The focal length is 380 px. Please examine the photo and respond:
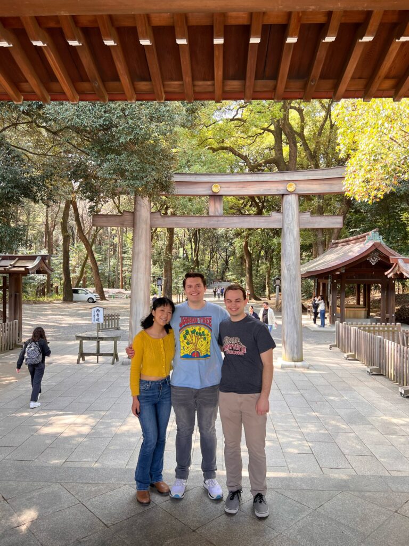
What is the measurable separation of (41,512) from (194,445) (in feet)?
6.60

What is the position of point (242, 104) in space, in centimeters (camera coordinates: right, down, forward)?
(195, -863, 1955)

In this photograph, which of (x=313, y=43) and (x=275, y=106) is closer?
(x=313, y=43)

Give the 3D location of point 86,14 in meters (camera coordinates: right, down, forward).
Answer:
(-0.72, -1.57, 2.32)

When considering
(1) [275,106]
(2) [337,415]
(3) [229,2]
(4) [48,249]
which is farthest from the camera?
(4) [48,249]

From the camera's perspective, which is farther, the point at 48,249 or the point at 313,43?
the point at 48,249

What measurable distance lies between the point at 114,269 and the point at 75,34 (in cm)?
4573

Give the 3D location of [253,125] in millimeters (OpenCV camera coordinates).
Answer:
(2575, -7725, 19953)

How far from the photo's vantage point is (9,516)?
9.49 ft

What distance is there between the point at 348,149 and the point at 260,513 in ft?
33.1

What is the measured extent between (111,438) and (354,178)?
7108mm

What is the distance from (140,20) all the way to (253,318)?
2.22m

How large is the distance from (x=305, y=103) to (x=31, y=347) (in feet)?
64.8

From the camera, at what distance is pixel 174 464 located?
4.01 meters

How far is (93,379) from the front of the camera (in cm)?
764

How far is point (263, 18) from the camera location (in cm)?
240

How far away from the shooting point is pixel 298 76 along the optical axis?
2.99m

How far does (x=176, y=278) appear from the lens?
36.5 meters

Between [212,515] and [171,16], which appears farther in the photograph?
[212,515]

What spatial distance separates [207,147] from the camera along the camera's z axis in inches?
792

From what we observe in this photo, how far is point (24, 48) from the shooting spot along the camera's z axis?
9.05ft

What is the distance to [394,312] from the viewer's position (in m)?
17.3

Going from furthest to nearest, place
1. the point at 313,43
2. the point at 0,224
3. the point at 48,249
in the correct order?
the point at 48,249 > the point at 0,224 > the point at 313,43
